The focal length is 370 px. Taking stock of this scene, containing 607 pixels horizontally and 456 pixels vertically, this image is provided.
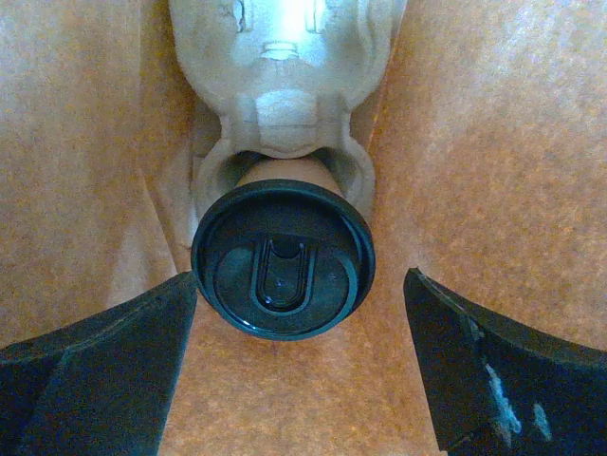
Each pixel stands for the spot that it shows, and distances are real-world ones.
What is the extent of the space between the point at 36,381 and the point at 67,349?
0.012 meters

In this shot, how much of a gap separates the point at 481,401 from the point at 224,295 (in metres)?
0.111

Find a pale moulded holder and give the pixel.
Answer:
(285,85)

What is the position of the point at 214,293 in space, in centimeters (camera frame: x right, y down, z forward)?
(-3.9, 2.7, 16.4)

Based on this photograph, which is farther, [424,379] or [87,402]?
[424,379]

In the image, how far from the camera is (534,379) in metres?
0.066

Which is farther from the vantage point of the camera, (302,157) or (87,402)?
(302,157)

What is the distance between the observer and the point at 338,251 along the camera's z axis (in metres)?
0.157

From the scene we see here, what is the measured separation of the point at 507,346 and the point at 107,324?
0.091 m

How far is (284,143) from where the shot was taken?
19.6 centimetres

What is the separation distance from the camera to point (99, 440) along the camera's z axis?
79 millimetres

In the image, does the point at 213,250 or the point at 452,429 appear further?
the point at 213,250

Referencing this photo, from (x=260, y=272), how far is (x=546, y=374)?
11.3cm

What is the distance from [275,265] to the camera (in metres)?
0.160

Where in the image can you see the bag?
(493, 142)

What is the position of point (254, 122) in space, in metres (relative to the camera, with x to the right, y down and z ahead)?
(-0.025, -0.057, 0.192)

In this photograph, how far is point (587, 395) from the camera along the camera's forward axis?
0.176 ft

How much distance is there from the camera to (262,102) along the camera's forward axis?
0.189 m

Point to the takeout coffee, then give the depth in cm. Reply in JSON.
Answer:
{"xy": [283, 256], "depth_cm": 15.9}

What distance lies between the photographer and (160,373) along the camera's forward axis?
112mm
